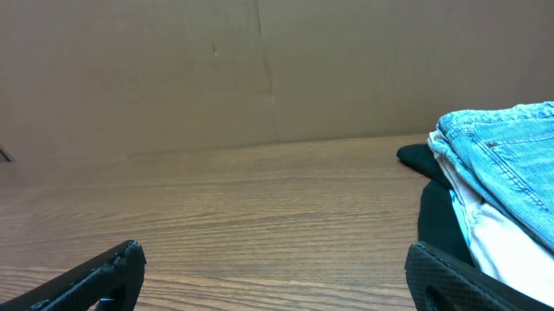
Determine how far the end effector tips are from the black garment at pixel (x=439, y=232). Around 30.2 centimeters.
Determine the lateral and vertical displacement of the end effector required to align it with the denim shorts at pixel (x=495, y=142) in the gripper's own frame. Right: 28.2 centimeters, down: 6.4 centimeters.
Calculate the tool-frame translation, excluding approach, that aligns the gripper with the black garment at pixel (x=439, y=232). Right: 18.9 centimeters, down: 14.6 centimeters.
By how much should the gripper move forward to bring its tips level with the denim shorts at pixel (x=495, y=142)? Around 26.1 centimeters.
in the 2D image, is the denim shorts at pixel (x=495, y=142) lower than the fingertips No.
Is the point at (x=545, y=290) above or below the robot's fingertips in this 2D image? Below.
